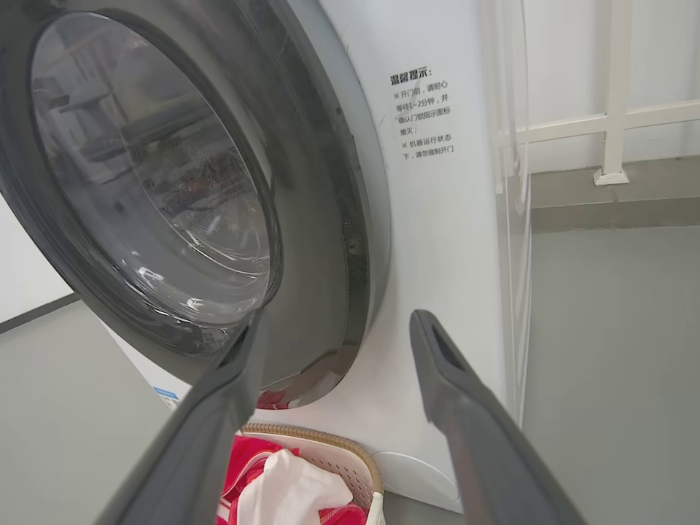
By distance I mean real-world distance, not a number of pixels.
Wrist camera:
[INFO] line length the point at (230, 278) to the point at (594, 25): 98.4 cm.
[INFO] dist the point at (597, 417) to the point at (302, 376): 45.3 cm.
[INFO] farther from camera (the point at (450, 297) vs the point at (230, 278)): The point at (230, 278).
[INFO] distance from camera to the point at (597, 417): 51.4 cm.
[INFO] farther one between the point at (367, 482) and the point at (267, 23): The point at (367, 482).
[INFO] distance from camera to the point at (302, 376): 31.2 cm.
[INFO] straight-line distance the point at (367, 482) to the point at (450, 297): 25.4 cm.
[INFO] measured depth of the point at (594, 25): 82.3 cm.
